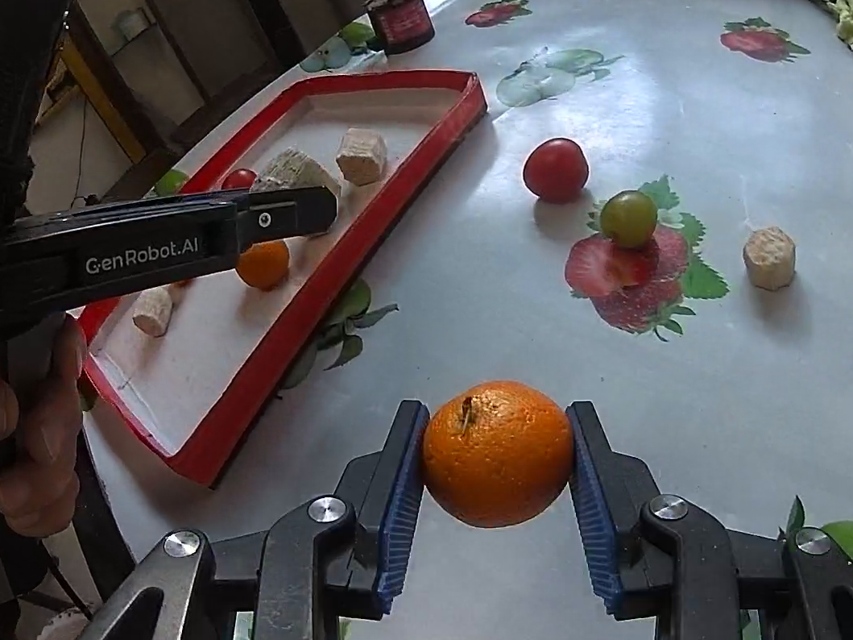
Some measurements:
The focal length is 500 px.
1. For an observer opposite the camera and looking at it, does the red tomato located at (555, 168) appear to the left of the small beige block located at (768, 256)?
no
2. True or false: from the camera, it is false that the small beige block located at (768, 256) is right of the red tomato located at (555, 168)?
false
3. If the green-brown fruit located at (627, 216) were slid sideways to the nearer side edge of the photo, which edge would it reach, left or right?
right
